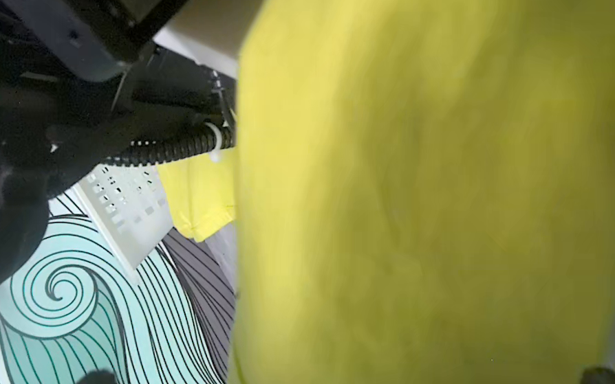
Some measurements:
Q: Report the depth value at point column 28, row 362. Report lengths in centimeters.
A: 64.4 cm.
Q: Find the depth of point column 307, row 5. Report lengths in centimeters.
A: 7.7 cm.
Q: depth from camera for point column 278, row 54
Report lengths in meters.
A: 0.081 m.
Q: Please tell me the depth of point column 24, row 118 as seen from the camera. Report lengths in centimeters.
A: 15.1 cm.
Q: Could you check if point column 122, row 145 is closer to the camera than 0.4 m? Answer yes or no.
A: Yes.
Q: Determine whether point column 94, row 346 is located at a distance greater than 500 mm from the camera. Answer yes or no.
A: Yes.
